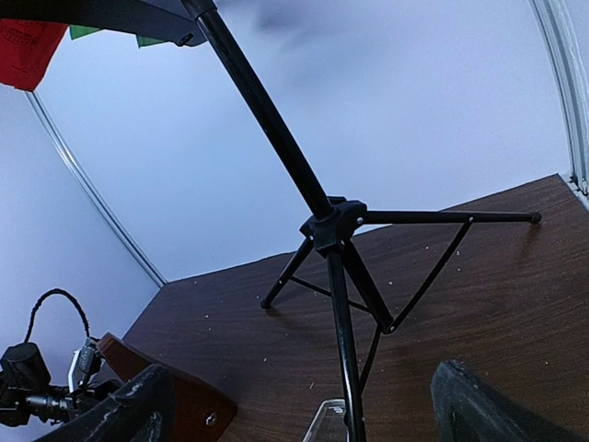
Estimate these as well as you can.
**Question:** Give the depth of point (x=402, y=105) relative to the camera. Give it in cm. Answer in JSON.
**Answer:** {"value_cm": 47.0}

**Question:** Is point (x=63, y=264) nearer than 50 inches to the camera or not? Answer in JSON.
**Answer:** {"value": true}

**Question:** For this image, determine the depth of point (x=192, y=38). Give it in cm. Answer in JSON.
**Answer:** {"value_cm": 31.7}

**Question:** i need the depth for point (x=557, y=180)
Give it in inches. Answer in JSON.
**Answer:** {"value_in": 15.8}

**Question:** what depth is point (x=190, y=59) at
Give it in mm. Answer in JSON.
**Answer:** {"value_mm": 542}

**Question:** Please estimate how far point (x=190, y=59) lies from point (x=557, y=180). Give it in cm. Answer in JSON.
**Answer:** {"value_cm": 71.5}

